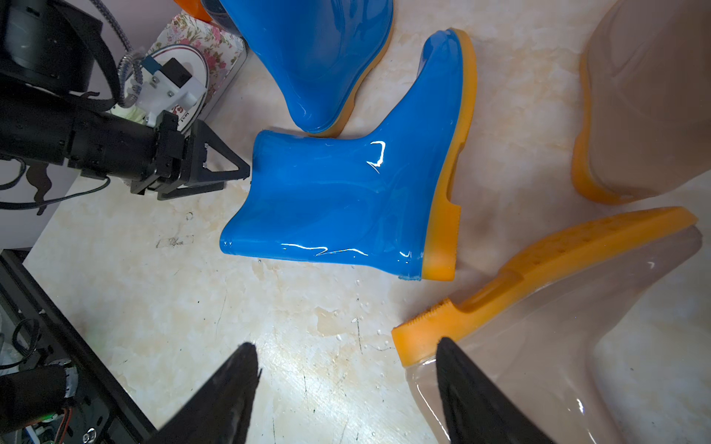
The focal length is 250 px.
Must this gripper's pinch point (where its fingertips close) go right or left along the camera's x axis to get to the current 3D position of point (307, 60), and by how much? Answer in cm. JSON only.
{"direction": "left", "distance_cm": 3.8}

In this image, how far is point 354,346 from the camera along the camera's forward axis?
27.9 cm

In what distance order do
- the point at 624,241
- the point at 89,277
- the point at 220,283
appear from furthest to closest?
the point at 89,277 → the point at 220,283 → the point at 624,241

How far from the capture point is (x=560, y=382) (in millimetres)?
196

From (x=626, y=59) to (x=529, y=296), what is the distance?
230mm

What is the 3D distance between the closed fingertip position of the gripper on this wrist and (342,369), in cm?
21.2

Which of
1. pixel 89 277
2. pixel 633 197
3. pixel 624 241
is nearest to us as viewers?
pixel 624 241

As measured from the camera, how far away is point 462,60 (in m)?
0.23

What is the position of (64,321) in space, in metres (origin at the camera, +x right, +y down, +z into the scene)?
(-0.446, 0.161, 0.394)

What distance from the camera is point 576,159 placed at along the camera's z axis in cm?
25.5

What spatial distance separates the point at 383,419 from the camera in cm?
25.5

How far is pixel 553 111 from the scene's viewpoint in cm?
28.3

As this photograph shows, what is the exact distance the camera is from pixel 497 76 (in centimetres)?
30.9

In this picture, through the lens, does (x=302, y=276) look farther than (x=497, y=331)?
Yes

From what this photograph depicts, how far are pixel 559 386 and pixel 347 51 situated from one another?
0.37 meters

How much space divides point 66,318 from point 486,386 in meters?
0.60

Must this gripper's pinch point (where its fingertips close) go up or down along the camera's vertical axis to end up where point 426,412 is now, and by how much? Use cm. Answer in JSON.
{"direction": "down", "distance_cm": 10.6}

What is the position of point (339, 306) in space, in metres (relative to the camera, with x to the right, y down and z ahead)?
(-0.008, 0.102, 0.294)

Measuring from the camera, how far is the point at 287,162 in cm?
32.1

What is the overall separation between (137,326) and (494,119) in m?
0.54

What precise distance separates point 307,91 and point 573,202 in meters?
0.30

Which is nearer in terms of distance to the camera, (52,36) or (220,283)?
(52,36)

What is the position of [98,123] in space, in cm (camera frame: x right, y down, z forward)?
(-23.0, -7.8, 23.1)

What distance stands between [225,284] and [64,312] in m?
0.30

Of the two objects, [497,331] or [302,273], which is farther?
[302,273]

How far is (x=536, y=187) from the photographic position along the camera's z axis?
0.27 meters

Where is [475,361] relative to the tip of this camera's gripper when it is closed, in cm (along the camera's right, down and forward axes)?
(10.3, 6.1, 10.5)
